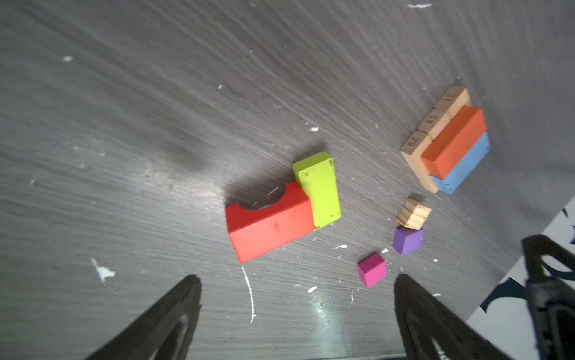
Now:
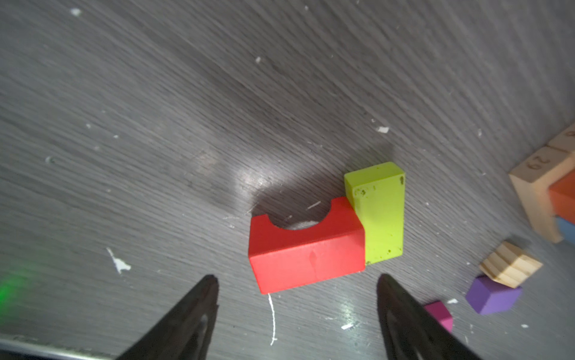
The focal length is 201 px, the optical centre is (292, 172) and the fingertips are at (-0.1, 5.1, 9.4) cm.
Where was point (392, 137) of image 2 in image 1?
[321, 133]
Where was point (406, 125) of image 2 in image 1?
[329, 125]
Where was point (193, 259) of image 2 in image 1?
[175, 254]
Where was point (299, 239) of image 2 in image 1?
[265, 213]
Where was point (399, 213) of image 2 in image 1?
[333, 186]
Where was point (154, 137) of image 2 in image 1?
[137, 151]
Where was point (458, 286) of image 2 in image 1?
[386, 238]
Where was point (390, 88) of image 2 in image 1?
[315, 100]
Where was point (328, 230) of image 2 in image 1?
[285, 204]
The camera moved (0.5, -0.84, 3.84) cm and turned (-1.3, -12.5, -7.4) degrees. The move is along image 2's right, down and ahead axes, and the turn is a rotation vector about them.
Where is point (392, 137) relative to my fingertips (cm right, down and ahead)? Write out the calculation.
In image 1: (321, 133)
Lens distortion: small
With the camera's turn undone = (321, 133) rotated by (1.3, 12.5, 7.4) degrees = (374, 133)
Parallax in x = 374 − 392 = -18 px
Pixels from centre = 374 − 292 = 82 px
Depth = (focal length × move right − pixels from centre × move ahead) / parallax = (201 × 0.5 − 82 × 3.84) / (-18) = (100.5 − 314.88) / (-18) = -214.38 / (-18) = 11.9 cm
Right of the camera = (x − centre x) × depth / focal length = (392 − 292) × 11.9 / 201 = 5.9 cm
Down from the camera = (y − centre y) × depth / focal length = (137 − 172) × 11.9 / 201 = -2.1 cm
From the fingertips = (right, down, depth) − fingertips = (5.9, -2.1, 11.9) − (-0.1, 5.1, 9.4) = (6.0, -7.2, 2.5) cm
Between the fingers? no
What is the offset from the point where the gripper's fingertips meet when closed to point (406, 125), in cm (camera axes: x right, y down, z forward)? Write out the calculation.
In image 1: (329, 125)
Lens distortion: small
With the camera's turn undone = (329, 125) rotated by (1.3, 12.5, 7.4) degrees = (384, 125)
Parallax in x = 384 − 406 = -22 px
Pixels from centre = 384 − 292 = 92 px
Depth = (focal length × move right − pixels from centre × move ahead) / parallax = (201 × 0.5 − 92 × 3.84) / (-22) = (100.5 − 353.28) / (-22) = -252.78 / (-22) = 11.5 cm
Right of the camera ≈ 6.5 cm
Down from the camera ≈ -2.5 cm
From the fingertips = (right, down, depth) − fingertips = (6.5, -2.5, 11.5) − (-0.1, 5.1, 9.4) = (6.6, -7.6, 2.1) cm
Between the fingers? no
